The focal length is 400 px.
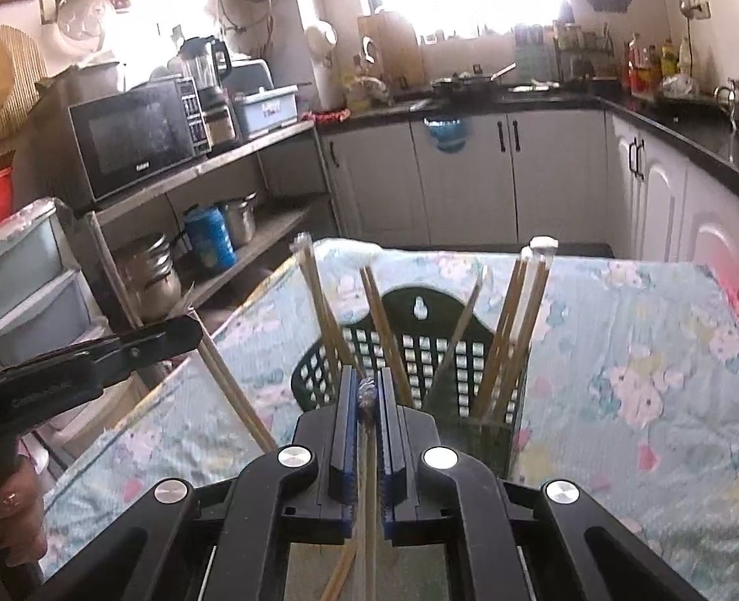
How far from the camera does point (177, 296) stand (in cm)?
104.7

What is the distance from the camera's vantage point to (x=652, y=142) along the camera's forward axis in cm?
79.6

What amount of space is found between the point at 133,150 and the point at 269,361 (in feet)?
2.564

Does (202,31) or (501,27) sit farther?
(501,27)

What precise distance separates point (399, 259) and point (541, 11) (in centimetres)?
187.6

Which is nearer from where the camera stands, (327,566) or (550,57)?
(327,566)

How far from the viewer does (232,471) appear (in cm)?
37.3

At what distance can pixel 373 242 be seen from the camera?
1955 mm

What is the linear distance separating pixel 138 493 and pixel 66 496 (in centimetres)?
12.4

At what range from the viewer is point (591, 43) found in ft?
4.649

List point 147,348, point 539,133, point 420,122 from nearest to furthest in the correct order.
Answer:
point 147,348 < point 539,133 < point 420,122

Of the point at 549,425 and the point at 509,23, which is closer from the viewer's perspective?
the point at 549,425

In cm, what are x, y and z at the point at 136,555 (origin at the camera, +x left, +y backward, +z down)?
(4.1, -5.0, 4.6)

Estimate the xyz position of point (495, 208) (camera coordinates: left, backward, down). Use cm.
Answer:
(-55.3, -164.0, -39.7)

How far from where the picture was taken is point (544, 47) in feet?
5.180

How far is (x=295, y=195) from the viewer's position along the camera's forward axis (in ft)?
6.247

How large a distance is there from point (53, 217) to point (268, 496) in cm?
101.2

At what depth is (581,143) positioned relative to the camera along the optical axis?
52.73 inches

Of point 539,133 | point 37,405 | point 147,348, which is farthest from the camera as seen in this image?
point 539,133

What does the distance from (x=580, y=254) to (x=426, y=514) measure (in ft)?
5.711

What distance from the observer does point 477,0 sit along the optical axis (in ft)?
5.366

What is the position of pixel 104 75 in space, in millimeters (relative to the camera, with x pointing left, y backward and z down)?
(696, -738, -581)

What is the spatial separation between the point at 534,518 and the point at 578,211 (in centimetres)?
172.7
